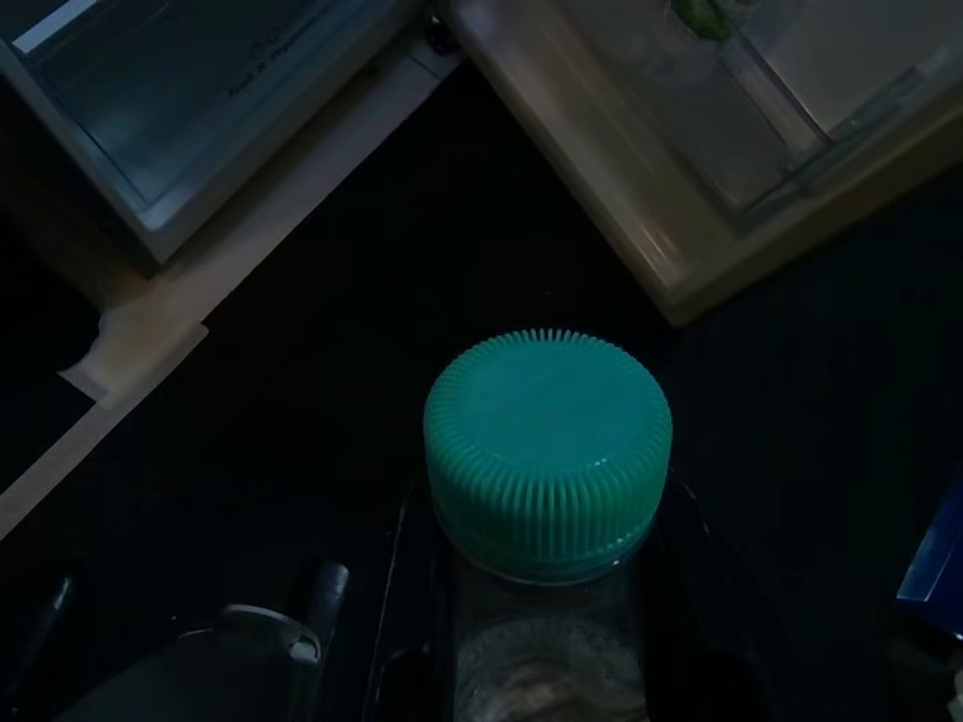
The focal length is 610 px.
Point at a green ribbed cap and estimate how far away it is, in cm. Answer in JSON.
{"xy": [549, 424], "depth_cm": 7.0}
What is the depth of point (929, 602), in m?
0.573
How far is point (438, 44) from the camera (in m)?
0.643
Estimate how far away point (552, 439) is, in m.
0.068
